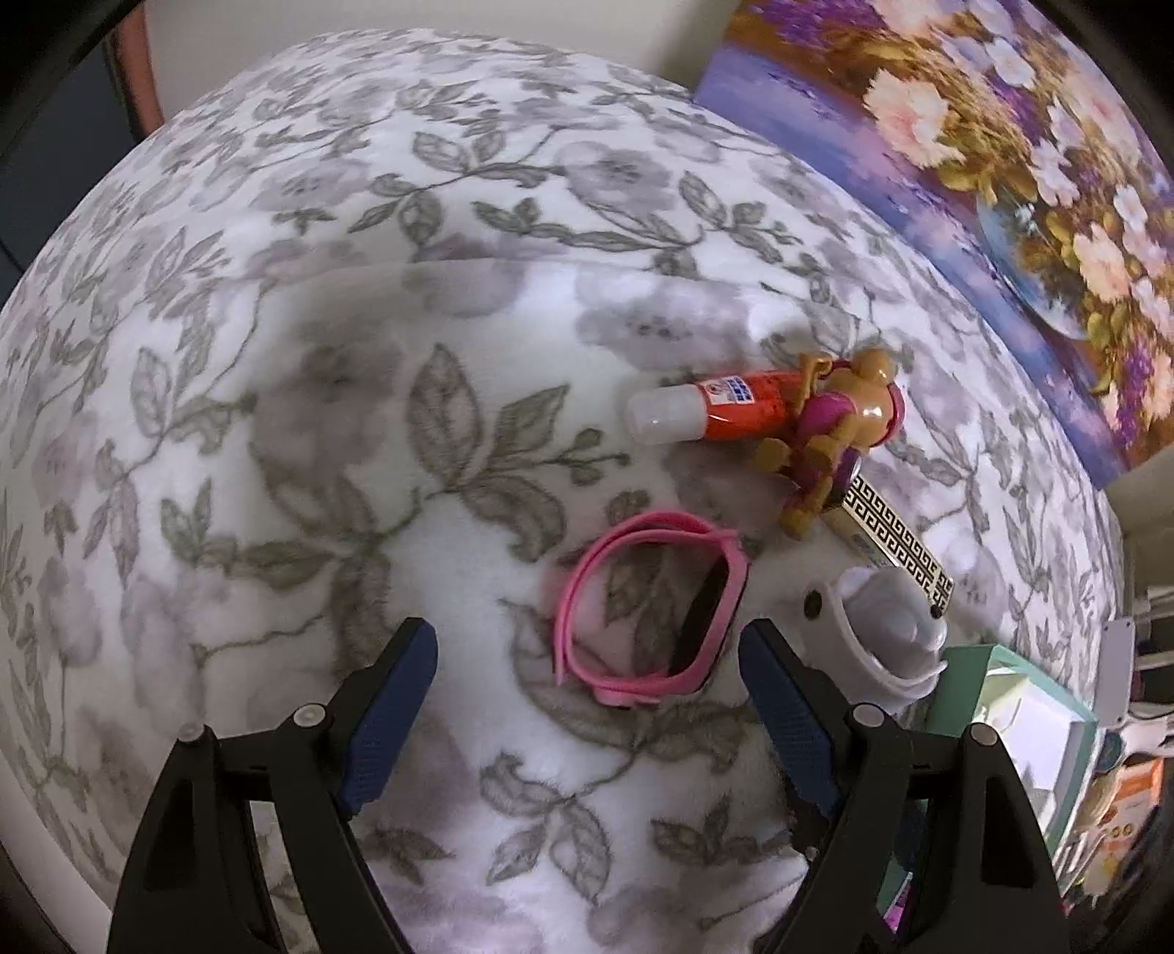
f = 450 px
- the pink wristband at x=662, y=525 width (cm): 5.0
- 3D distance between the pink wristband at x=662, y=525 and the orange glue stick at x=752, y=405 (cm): 5.2
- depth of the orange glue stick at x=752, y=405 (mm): 144
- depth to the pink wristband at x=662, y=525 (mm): 142
